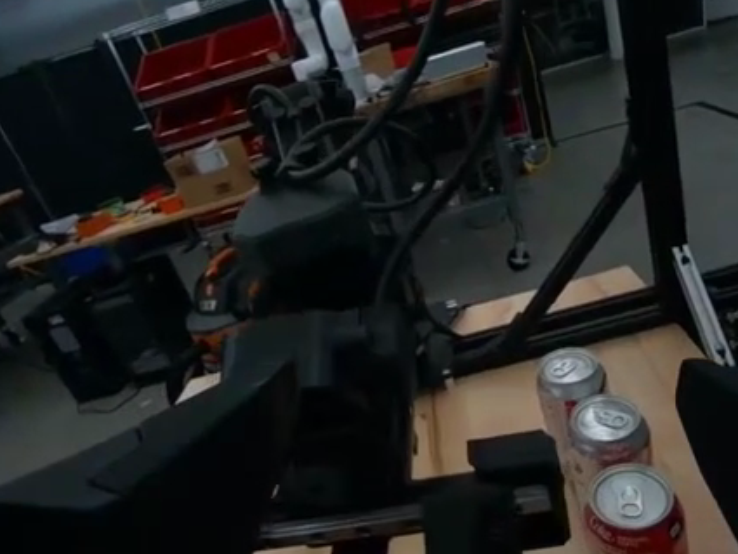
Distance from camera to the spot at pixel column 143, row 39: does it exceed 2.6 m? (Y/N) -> Y.
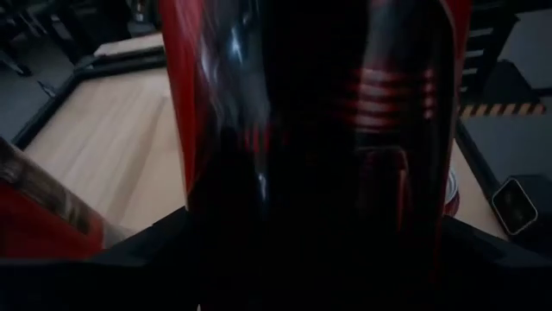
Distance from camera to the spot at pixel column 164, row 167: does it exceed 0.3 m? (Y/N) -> Y.
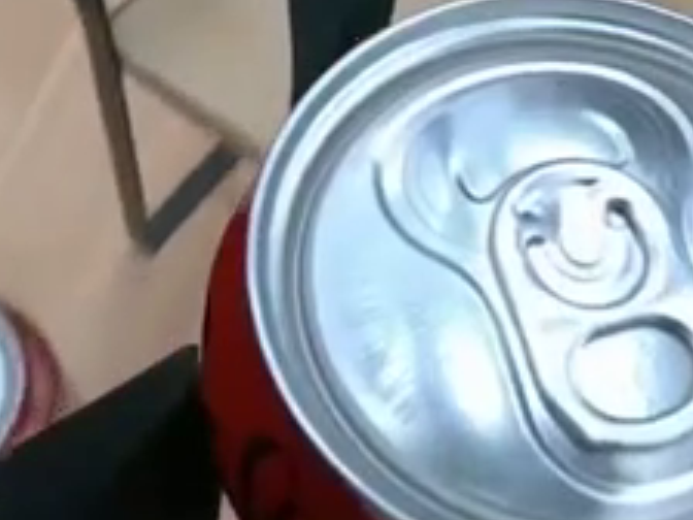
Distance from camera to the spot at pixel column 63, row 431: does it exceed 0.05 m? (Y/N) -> Y.
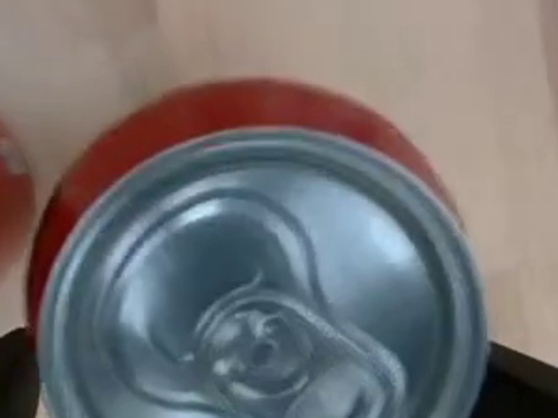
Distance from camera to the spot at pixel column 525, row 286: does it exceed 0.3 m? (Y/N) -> N.
